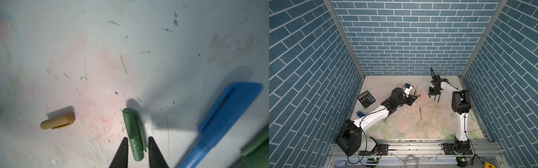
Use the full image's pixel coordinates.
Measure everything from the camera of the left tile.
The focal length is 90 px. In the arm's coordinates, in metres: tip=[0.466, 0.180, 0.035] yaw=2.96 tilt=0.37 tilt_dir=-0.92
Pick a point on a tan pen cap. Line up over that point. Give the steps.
Tan pen cap: pixel (57, 121)
Spot straight below the gripper: (137, 136)
Offset right in the image ≈ -0.113 m
Offset up in the image ≈ 0.000 m
Image right, in the arm's axes = (cos(yaw), sin(yaw)) = (cos(2.96), sin(2.96)) = (-0.984, 0.181)
Image up, in the arm's axes = (-sin(yaw), cos(yaw)) = (-0.181, -0.984)
Move = offset right × image right + offset up × image up = -0.113 × (-0.984, 0.181) + 0.000 × (-0.181, -0.984) = (0.111, -0.020) m
Goal = tip + move = (0.466, 0.180) + (0.111, -0.020) = (0.577, 0.160) m
Length of the move = √(0.111² + (-0.020)²) = 0.113 m
Lined up already (within 0.02 m)? 0.113 ≥ 0.02, so no
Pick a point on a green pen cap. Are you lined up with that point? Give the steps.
Green pen cap: pixel (134, 133)
Spot straight below the gripper: (137, 136)
Offset right in the image ≈ -0.003 m
Offset up in the image ≈ 0.002 m
Image right, in the arm's axes = (cos(yaw), sin(yaw)) = (cos(2.96), sin(2.96)) = (-0.984, 0.181)
Image up, in the arm's axes = (-sin(yaw), cos(yaw)) = (-0.181, -0.984)
Move = offset right × image right + offset up × image up = -0.003 × (-0.984, 0.181) + 0.002 × (-0.181, -0.984) = (0.003, -0.003) m
Goal = tip + move = (0.466, 0.180) + (0.003, -0.003) = (0.469, 0.177) m
Length of the move = √(0.003² + (-0.003)²) = 0.004 m
Lined up (within 0.02 m)? 0.004 < 0.02, so yes
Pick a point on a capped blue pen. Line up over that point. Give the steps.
Capped blue pen: pixel (227, 116)
Spot straight below the gripper: (137, 136)
Offset right in the image ≈ 0.073 m
Offset up in the image ≈ 0.033 m
Image right, in the arm's axes = (cos(yaw), sin(yaw)) = (cos(2.96), sin(2.96)) = (-0.984, 0.181)
Image up, in the arm's axes = (-sin(yaw), cos(yaw)) = (-0.181, -0.984)
Move = offset right × image right + offset up × image up = 0.073 × (-0.984, 0.181) + 0.033 × (-0.181, -0.984) = (-0.078, -0.019) m
Goal = tip + move = (0.466, 0.180) + (-0.078, -0.019) = (0.388, 0.161) m
Length of the move = √((-0.078)² + (-0.019)²) = 0.080 m
Lined up already (within 0.02 m)? 0.080 ≥ 0.02, so no
